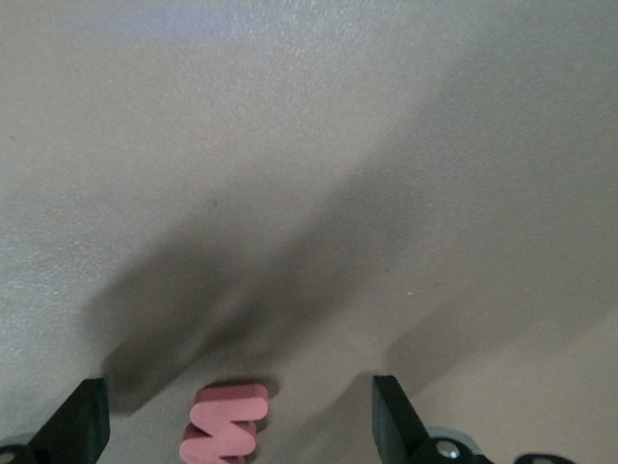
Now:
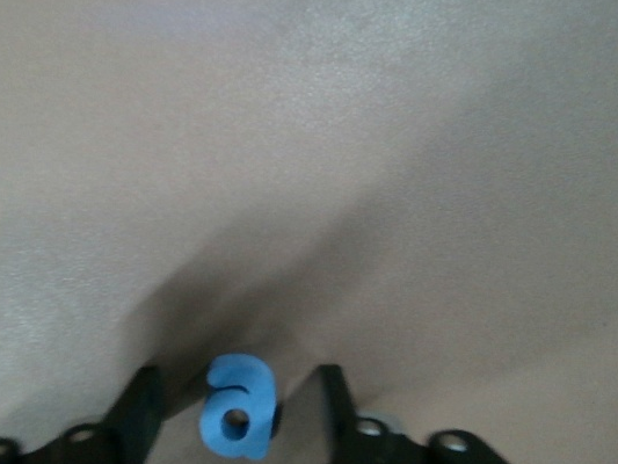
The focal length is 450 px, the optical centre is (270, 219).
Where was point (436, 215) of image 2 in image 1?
out of view
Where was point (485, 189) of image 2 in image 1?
[44, 61]
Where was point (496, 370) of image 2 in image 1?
[107, 266]
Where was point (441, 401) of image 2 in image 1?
[55, 305]
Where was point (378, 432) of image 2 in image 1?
on the gripper
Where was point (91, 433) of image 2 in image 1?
on the gripper
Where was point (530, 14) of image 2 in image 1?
out of view
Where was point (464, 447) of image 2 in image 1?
on the gripper
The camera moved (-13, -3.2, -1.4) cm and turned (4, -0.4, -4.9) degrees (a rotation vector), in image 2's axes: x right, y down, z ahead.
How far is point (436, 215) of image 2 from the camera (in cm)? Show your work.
Match in image 1: out of view, so can't triangulate
Depth by eye ≈ 14.6 cm
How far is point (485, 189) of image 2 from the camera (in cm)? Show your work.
Match in image 1: (44, 61)
Lens distortion: small
With the camera's turn undone = (44, 61) rotated by (-4, 0.4, 4.9) degrees = (66, 78)
Disparity in x = 66 - 485 = -419 px
Pixels from centre = 66 - 270 = -204 px
Depth = (focal length · move right - pixels from centre · move ahead) / disparity = (450 · (-13) - (-204) · (-1.4)) / (-419) = (-5850 - 285.6) / (-419) = -6135.6 / (-419) = 14.6 cm
